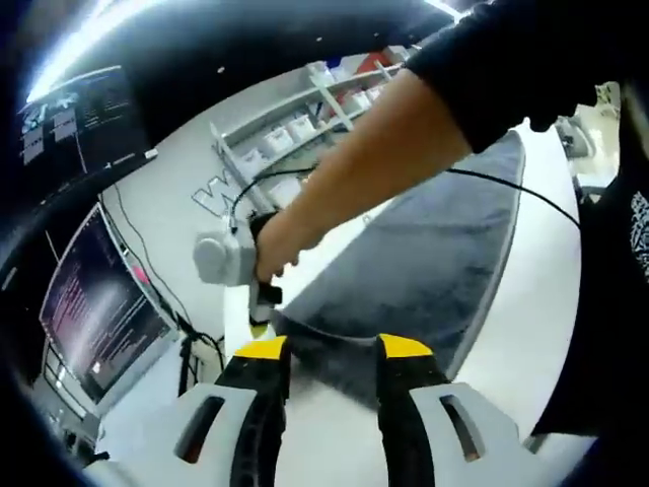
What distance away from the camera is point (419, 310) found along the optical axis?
0.218 metres

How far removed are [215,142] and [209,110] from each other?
59.0 cm

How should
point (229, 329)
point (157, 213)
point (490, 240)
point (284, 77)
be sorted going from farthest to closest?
point (284, 77) → point (157, 213) → point (229, 329) → point (490, 240)

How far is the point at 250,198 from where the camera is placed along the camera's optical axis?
2.611 metres

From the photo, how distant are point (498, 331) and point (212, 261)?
296 mm

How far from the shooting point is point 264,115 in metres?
2.086

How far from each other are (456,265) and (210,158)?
2.941m

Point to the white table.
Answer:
[527, 335]

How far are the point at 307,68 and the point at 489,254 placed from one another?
3.249m

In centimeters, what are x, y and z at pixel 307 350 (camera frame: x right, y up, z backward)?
(-2.8, -15.0, -27.0)

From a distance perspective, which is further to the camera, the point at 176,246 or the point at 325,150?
the point at 325,150

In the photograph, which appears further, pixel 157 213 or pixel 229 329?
pixel 157 213

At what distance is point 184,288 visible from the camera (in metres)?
2.186

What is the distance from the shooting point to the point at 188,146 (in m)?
2.197

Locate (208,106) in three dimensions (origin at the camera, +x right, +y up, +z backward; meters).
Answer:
(-1.672, 1.902, -2.214)

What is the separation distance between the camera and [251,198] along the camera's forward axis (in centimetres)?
260.8

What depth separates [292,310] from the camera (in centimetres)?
38.6

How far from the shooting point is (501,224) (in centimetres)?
22.4

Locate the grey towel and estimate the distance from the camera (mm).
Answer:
[436, 254], 275 mm
